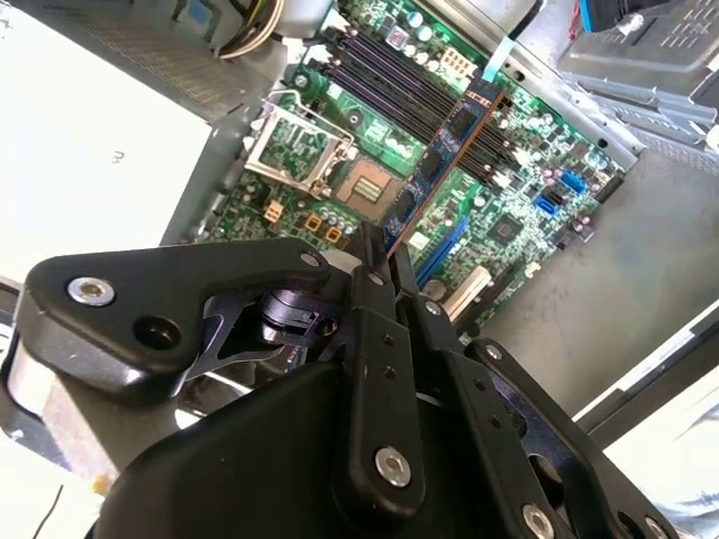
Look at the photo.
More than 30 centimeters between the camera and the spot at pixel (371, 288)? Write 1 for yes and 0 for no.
0
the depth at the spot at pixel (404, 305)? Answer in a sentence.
The spot at pixel (404, 305) sits about 12.9 centimeters away.
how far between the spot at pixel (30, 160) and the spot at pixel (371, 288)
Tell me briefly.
Around 16.0 centimeters, point to point.
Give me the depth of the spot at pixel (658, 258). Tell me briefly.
27.8 centimeters, roughly.
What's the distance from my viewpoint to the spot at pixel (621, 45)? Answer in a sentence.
Its depth is about 24.3 centimeters.
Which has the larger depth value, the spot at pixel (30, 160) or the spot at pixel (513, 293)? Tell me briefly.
Probably the spot at pixel (513, 293).
